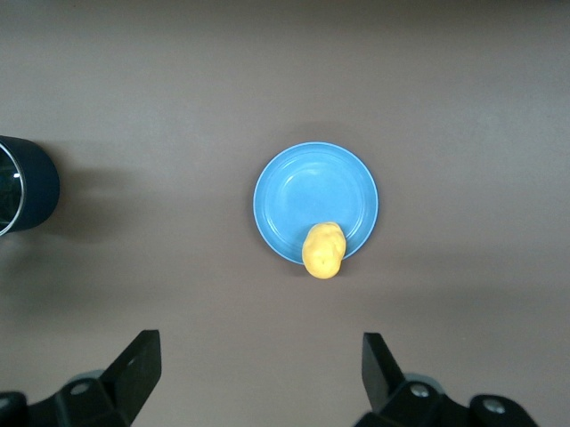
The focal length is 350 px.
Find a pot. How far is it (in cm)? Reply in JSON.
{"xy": [23, 183], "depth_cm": 50.5}
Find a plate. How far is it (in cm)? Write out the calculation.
Position in the image: (311, 183)
Endpoints: (252, 208), (377, 195)
Size in pixels = √((377 - 252)² + (208 - 195)²) = 126 px
Physical size ≈ 20.2 cm
Depth = focal length · physical size / size in pixels = 350 · 20.2 / 126 = 56.1 cm
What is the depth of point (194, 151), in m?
0.584
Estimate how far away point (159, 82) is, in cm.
57.7
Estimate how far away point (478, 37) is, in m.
0.540
